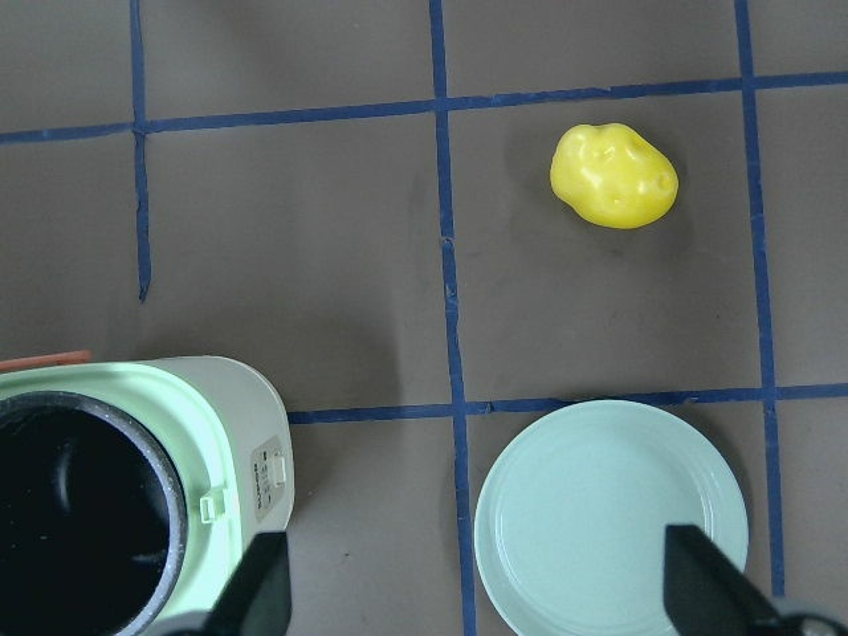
Prompt: Suppose the picture is shown in a mirror. Does the plate at <608, 517> then appear on the left?
Response: Yes.

Prompt: If the fruit at <614, 176> tows the cooker behind it, which way is the pair heading in the image, left or right?
Response: Right.

Prompt: Placing cropped thumbnails of the cooker and the fruit at <614, 176> side by side in their original left-to-right order, which would be at the right end, the fruit at <614, 176> or the cooker?
Response: The fruit.

